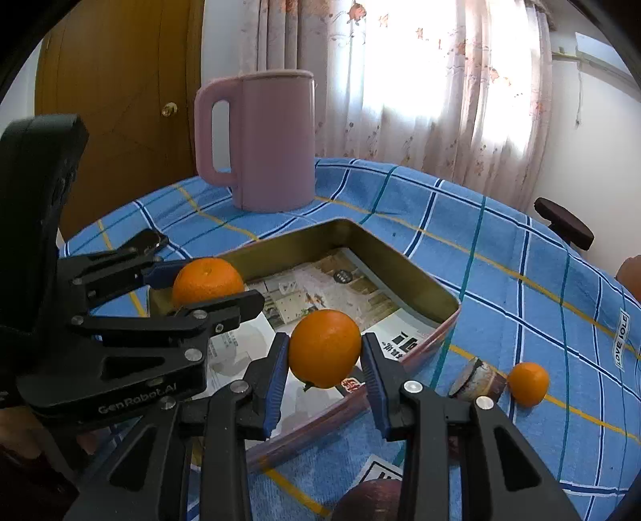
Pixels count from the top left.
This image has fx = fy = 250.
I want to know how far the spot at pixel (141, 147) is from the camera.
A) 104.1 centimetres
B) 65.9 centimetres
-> B) 65.9 centimetres
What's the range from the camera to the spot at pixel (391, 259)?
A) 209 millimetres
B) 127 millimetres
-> A) 209 millimetres
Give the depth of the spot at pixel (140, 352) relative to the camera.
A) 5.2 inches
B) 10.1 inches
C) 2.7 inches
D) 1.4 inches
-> C) 2.7 inches
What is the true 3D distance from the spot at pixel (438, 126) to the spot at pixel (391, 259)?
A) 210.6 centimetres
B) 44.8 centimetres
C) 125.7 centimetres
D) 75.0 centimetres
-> C) 125.7 centimetres
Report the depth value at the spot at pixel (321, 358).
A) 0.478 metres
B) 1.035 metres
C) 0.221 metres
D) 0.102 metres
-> D) 0.102 metres
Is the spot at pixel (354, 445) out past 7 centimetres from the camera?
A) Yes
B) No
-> A) Yes
